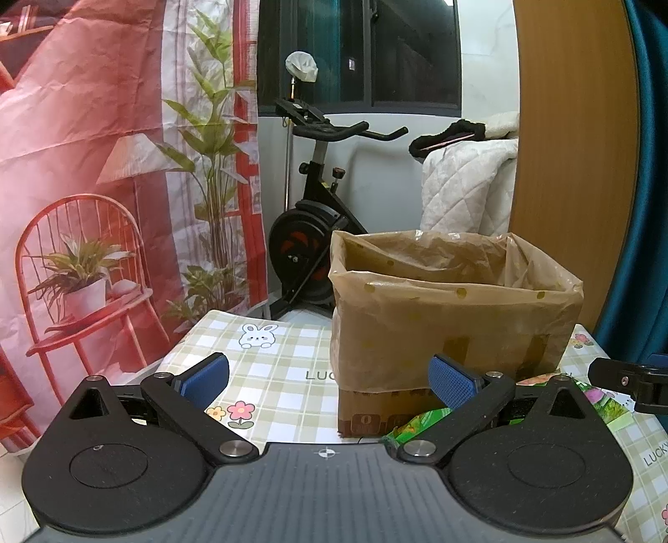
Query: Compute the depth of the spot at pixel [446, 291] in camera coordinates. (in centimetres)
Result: 29.1 cm
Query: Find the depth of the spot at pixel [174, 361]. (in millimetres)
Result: 538 mm
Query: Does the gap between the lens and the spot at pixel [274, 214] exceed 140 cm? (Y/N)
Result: Y
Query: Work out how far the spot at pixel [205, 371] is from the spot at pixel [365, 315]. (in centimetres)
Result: 21.4 cm
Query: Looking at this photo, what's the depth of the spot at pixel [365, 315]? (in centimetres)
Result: 30.9 cm
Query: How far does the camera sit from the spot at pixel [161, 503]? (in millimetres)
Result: 40 mm
